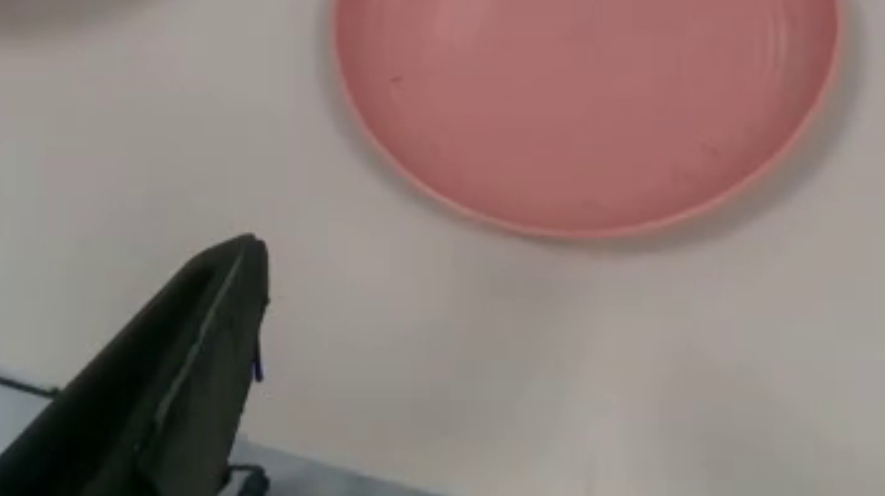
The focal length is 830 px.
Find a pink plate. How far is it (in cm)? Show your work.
Location: (590, 6)
Endpoints: (337, 35), (840, 35)
Size in pixels = 840 - 337 = 503 px
Real size ~ 17.9 cm
Depth = focal length * real size / size in pixels = 830 * 17.9 / 503 = 29.5 cm
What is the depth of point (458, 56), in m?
0.31
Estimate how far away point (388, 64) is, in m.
0.31
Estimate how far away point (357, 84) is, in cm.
29.9
